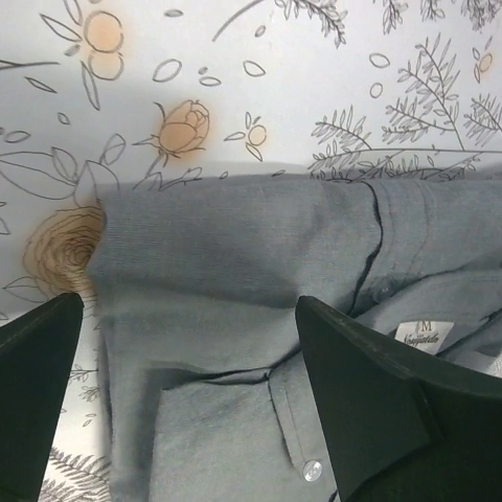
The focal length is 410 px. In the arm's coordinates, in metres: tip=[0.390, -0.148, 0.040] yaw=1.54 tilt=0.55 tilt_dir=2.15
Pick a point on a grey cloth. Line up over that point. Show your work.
Grey cloth: at (201, 271)
Where the gripper would land: (187, 303)
Gap right in the picture ≈ 0.006 m
Gap up in the picture ≈ 0.013 m
Picture right, in the arm's axes = (cos(yaw), sin(yaw)) = (cos(1.54), sin(1.54)) = (0.031, 1.000)
Picture up, in the arm's axes = (-sin(yaw), cos(yaw)) = (-1.000, 0.031)
Move = gap right * picture right + gap up * picture up = 0.006 * (0.031, 1.000) + 0.013 * (-1.000, 0.031) = (-0.013, 0.006) m
Target = tip + move = (0.390, -0.148) + (-0.013, 0.006) = (0.377, -0.142) m
Distance to move = sqrt((-0.013)^2 + 0.006^2) = 0.014 m
Lined up to begin with (within 0.02 m)? 0.014 < 0.02, so yes
